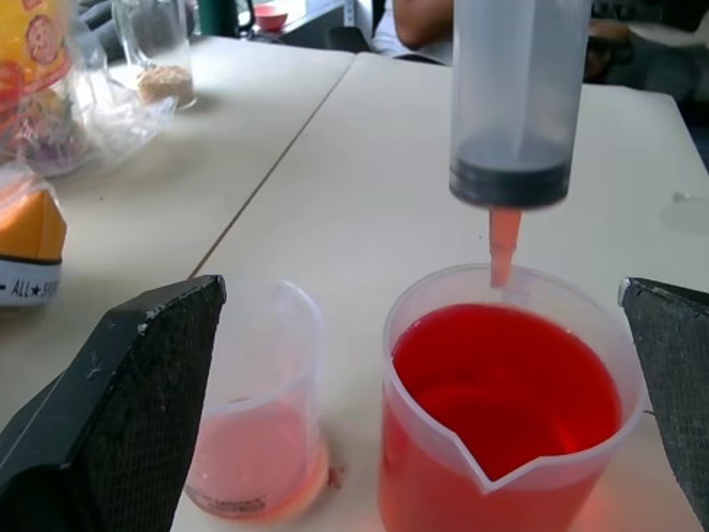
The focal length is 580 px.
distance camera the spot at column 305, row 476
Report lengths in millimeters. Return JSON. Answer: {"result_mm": 261}
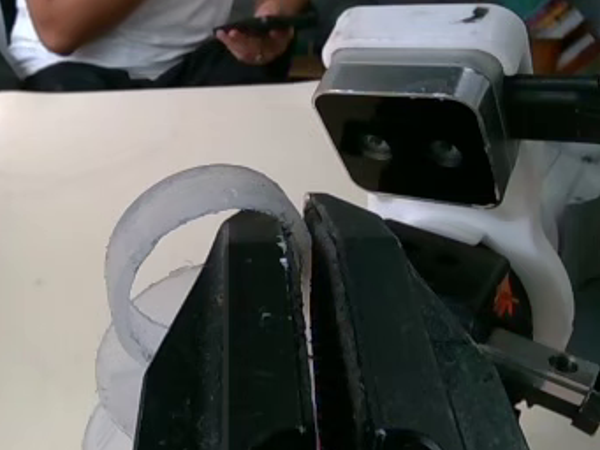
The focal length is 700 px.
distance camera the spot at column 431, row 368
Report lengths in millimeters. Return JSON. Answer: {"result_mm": 67}
